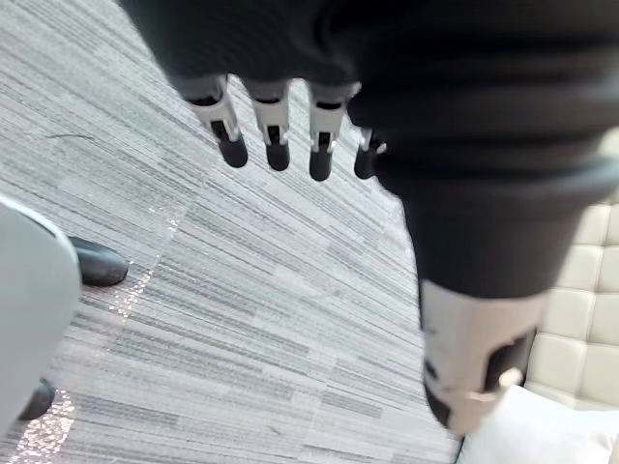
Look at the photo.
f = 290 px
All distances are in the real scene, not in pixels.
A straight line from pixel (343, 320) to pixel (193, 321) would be 340 mm long.
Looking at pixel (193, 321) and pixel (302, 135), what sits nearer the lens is pixel (193, 321).
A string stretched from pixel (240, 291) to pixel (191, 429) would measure 265 mm.
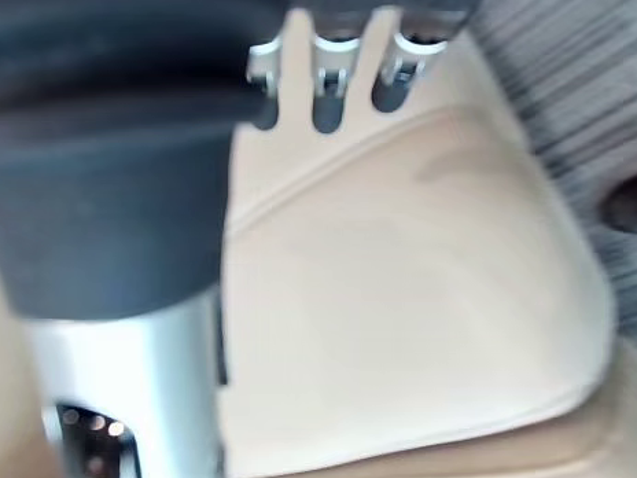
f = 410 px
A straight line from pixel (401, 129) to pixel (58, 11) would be 237 mm long.
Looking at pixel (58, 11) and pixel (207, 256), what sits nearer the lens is pixel (58, 11).
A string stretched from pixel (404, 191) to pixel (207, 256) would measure 197 mm.
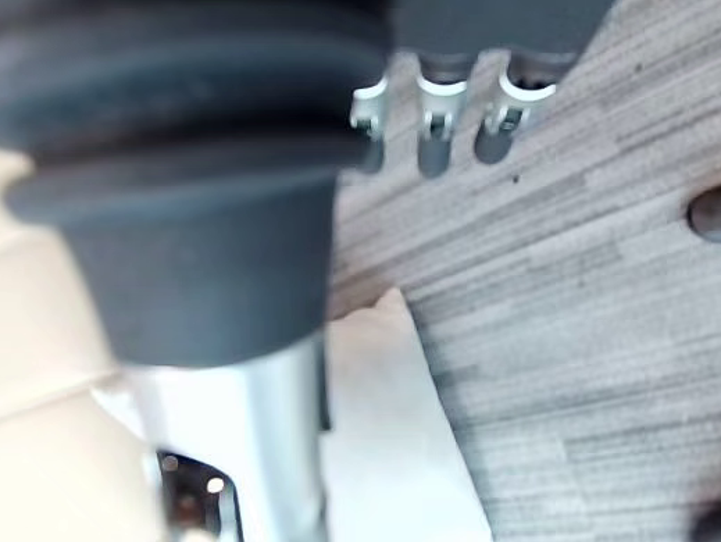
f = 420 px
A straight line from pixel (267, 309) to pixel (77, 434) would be 501 mm long.
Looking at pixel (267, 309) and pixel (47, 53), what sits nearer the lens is pixel (47, 53).
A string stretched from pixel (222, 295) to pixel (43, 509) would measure 545 mm.
